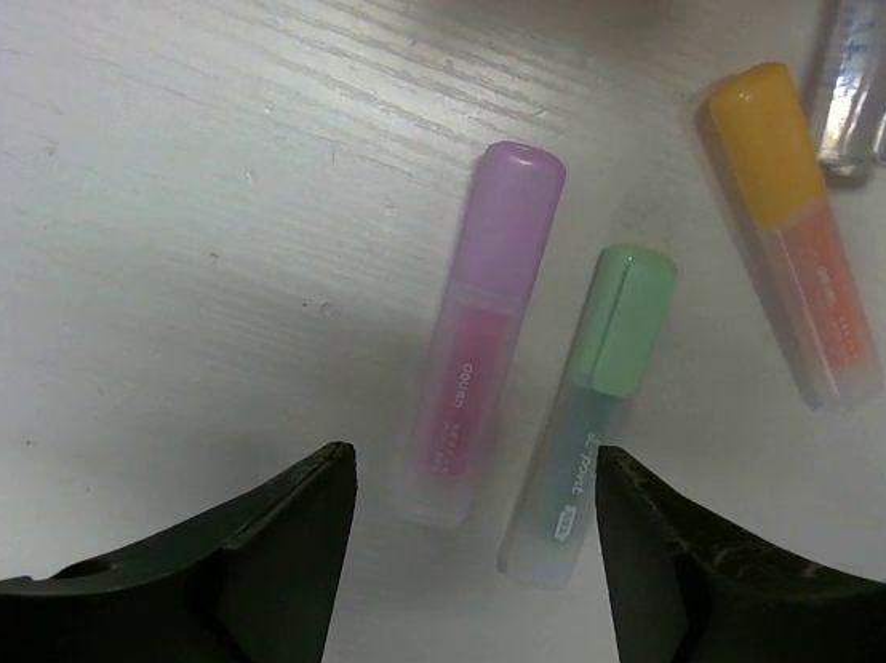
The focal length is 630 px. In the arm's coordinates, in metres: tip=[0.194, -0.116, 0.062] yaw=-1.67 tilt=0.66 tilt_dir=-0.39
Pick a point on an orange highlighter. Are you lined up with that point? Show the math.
Orange highlighter: at (757, 112)
Going straight down, the gripper lands at: (447, 409)
Offset right in the image ≈ 0.088 m
Offset up in the image ≈ 0.086 m
Image right, in the arm's axes = (cos(yaw), sin(yaw)) = (cos(-1.67), sin(-1.67)) = (-0.099, -0.995)
Image up, in the arm's axes = (-sin(yaw), cos(yaw)) = (0.995, -0.099)
Move = offset right * image right + offset up * image up = 0.088 * (-0.099, -0.995) + 0.086 * (0.995, -0.099) = (0.077, -0.096) m
New position = tip + move = (0.194, -0.116) + (0.077, -0.096) = (0.271, -0.212) m
Distance to move = sqrt(0.077^2 + (-0.096)^2) = 0.123 m
Lined up (within 0.02 m)? 0.123 >= 0.02, so no
